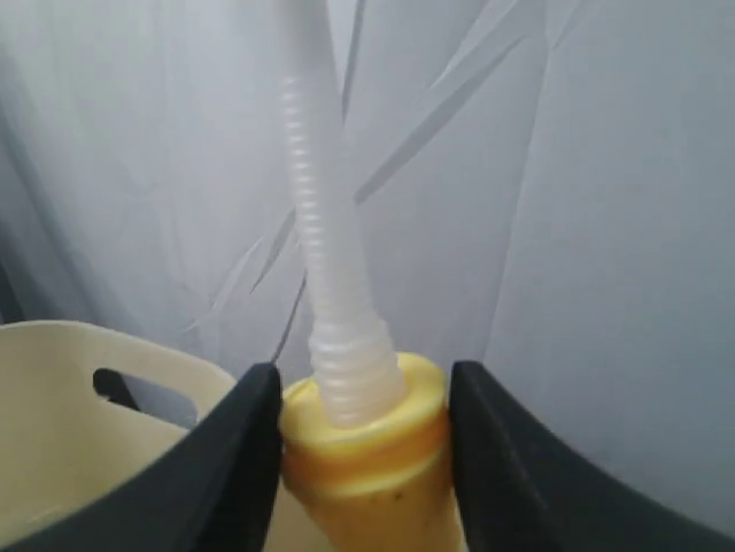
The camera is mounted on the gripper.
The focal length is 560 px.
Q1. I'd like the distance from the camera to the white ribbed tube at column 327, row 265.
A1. Roughly 10.5 cm.

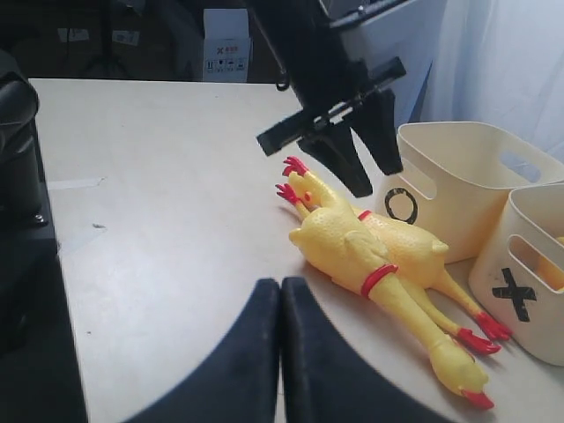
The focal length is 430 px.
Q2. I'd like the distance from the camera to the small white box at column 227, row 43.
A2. Roughly 180.2 cm.

